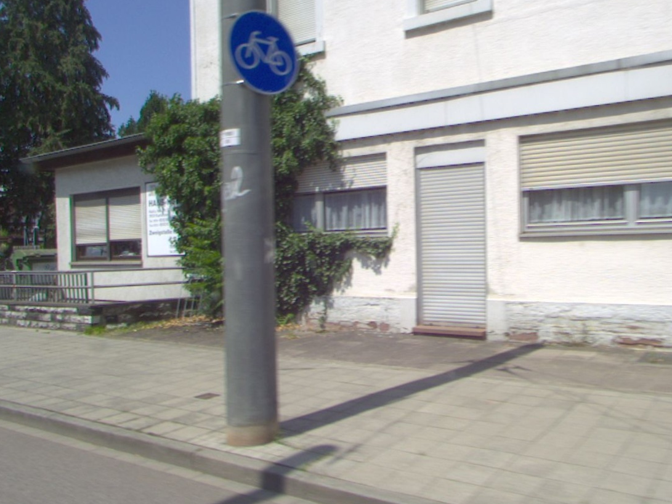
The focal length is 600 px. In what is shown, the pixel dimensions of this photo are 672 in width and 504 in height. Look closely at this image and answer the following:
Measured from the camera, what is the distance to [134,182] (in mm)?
13407

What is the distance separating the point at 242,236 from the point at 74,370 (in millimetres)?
4295

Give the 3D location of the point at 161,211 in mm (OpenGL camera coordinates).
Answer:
(-3536, 794, -12848)

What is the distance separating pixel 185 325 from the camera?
1118 cm

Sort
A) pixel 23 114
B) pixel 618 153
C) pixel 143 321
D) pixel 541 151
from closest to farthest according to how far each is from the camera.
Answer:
pixel 618 153 → pixel 541 151 → pixel 143 321 → pixel 23 114

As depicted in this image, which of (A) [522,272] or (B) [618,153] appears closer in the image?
(B) [618,153]

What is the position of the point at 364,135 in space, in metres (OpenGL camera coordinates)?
(0.46, 1.77, -9.59)

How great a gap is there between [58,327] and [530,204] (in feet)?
28.1

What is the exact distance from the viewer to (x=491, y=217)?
27.4 ft

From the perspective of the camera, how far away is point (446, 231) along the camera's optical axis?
887cm

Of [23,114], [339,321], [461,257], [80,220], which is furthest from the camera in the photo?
[23,114]

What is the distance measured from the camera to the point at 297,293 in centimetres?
1043

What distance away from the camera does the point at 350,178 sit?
9.90 metres

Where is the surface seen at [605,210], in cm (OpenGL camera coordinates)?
(352, 52, -756)

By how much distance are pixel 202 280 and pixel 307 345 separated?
12.0 ft

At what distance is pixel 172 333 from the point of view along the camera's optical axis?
410 inches

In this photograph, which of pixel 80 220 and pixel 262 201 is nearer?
pixel 262 201

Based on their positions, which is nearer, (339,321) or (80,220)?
(339,321)

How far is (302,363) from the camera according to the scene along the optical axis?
7656 millimetres

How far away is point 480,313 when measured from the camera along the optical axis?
854cm

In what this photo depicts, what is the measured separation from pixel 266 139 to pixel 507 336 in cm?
494

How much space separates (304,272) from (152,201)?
443 cm

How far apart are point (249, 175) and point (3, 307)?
10.3 meters
